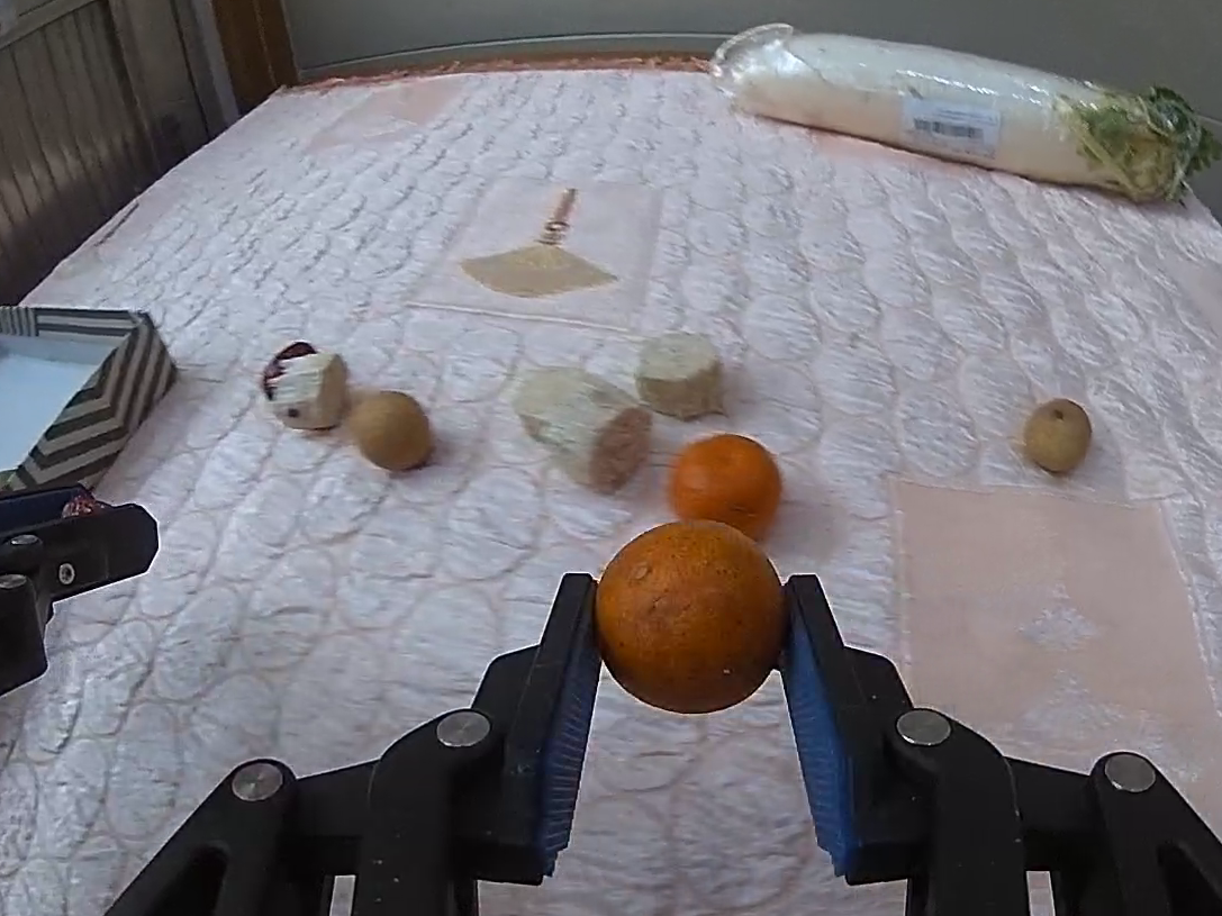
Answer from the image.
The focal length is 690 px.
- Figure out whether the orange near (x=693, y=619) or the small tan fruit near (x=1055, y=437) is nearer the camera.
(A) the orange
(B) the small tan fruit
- A
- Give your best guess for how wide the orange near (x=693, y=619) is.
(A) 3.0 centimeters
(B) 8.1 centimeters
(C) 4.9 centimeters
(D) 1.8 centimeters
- A
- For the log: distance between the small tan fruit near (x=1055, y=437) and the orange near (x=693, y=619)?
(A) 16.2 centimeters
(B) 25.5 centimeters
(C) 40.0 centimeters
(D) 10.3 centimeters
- A
